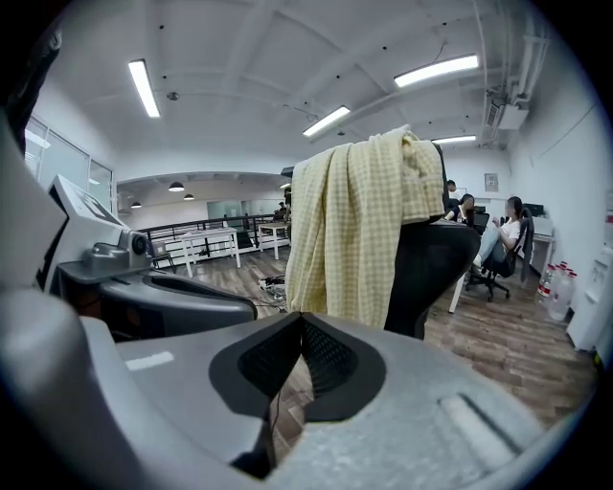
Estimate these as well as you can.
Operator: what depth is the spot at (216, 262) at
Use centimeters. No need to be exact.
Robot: ~294 centimeters
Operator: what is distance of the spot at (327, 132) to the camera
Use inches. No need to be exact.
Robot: ~143 inches
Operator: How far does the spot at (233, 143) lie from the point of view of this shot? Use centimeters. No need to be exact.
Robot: ~301 centimeters
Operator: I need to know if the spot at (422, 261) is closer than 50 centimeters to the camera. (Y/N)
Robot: Y
